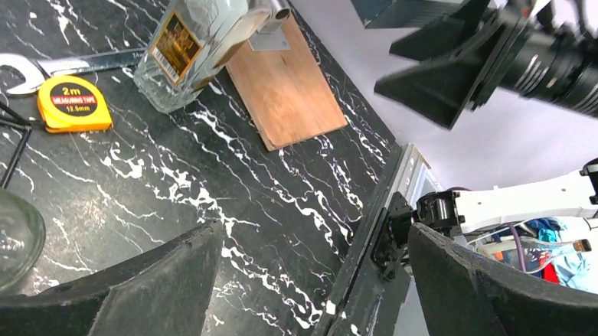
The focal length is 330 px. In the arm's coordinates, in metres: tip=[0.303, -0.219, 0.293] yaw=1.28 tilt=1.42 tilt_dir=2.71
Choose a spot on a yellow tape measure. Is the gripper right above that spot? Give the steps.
Yellow tape measure: at (73, 107)
Where the gripper would land: (130, 300)
Error right in the image ~ -0.105 m
Error up in the image ~ 0.173 m
Image right, in the arm's axes = (cos(yaw), sin(yaw)) = (cos(1.28), sin(1.28)) = (0.287, 0.958)
Image up, in the arm's axes = (-sin(yaw), cos(yaw)) = (-0.958, 0.287)
Move = error right * image right + error up * image up = -0.105 * (0.287, 0.958) + 0.173 * (-0.958, 0.287) = (-0.196, -0.051) m
Target = tip + move = (0.303, -0.219) + (-0.196, -0.051) = (0.107, -0.270) m
Distance to move = sqrt((-0.196)**2 + (-0.051)**2) = 0.203 m
Lined up (within 0.02 m)? 0.203 >= 0.02, so no
